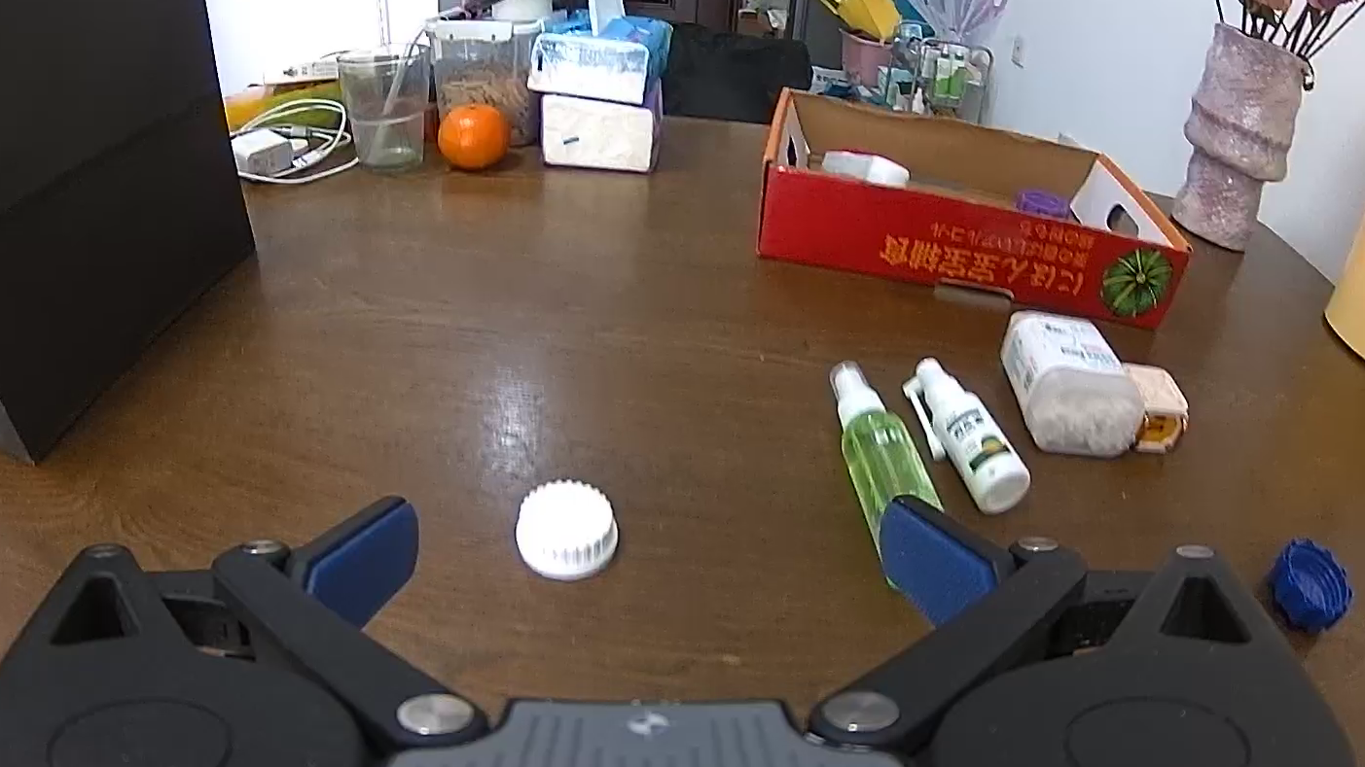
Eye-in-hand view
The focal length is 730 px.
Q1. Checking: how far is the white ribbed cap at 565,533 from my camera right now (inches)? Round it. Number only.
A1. 11

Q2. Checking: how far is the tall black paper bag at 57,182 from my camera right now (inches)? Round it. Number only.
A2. 11

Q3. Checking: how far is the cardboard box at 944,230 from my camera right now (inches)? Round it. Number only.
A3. 18

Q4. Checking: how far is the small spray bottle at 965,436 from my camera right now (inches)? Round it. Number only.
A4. 13

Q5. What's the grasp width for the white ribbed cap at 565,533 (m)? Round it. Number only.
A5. 0.04

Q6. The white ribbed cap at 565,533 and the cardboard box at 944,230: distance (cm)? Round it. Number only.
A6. 33

